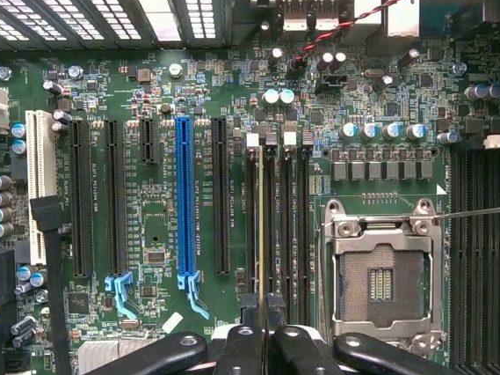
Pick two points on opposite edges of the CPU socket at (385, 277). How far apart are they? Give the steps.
Physical span: about 7.5 cm
Opposite edges: (320, 277), (441, 277)
Span in the image = 441 - 320 = 121 px
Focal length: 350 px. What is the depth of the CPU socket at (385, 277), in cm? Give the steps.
Distance from the camera = focal length * physical span / span in the image = 350 * 7.5 / 121 = 21.7 cm
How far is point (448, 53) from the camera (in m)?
0.208
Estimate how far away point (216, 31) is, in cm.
18.3
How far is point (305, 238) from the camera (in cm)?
20.5
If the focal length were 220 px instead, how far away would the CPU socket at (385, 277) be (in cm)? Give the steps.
Distance from the camera = focal length * physical span / span in the image = 220 * 7.5 / 121 = 13.6 cm
